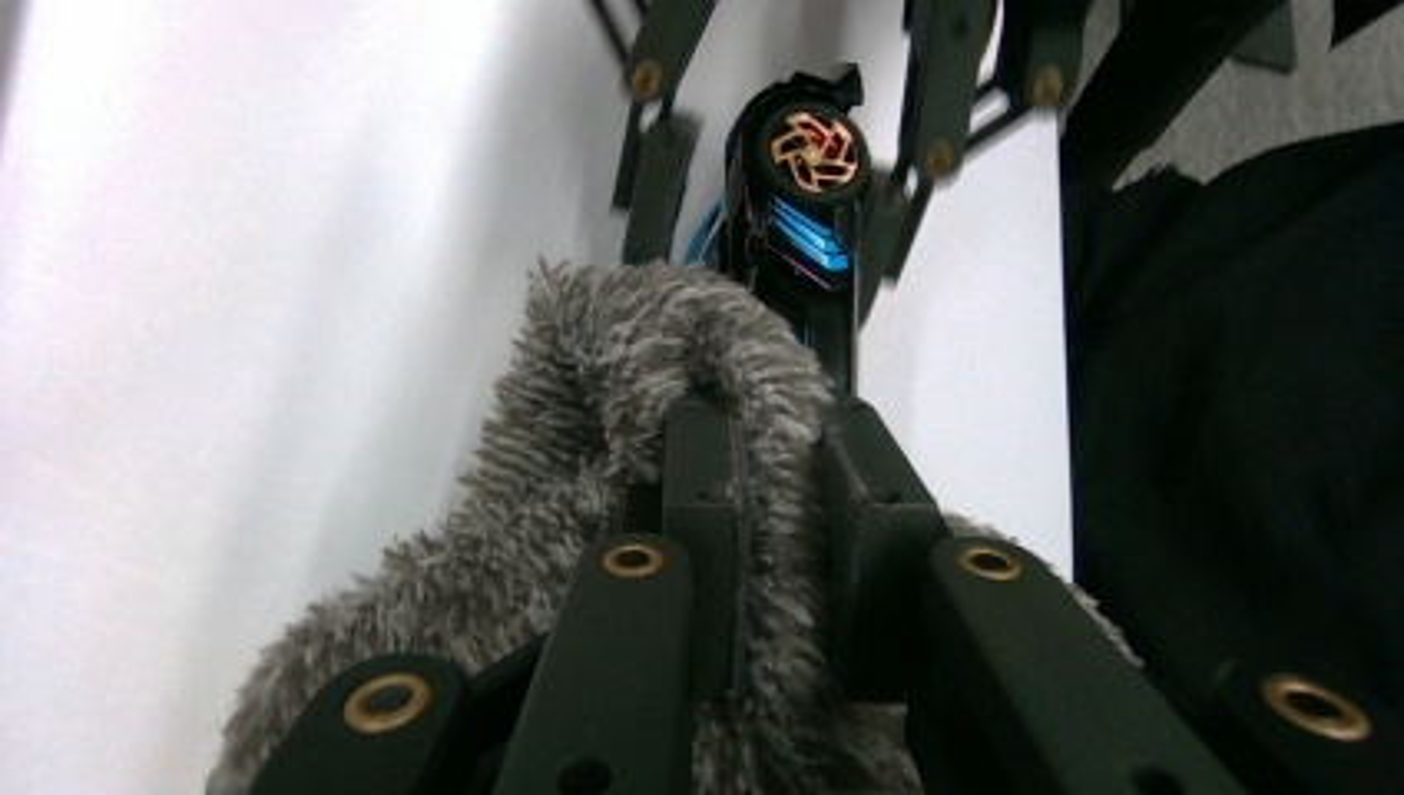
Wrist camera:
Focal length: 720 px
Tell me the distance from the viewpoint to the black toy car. roughly 0.127 m
